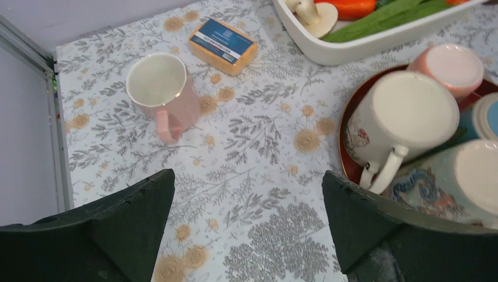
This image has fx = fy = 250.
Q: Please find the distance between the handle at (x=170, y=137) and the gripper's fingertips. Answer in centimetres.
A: It's 20 centimetres.
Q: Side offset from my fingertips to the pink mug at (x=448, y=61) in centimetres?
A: 27 centimetres right or so.
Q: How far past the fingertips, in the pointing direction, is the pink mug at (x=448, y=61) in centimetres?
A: 22 centimetres or so.
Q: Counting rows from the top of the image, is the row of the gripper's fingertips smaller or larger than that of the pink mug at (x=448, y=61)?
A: The row number is larger for the gripper's fingertips.
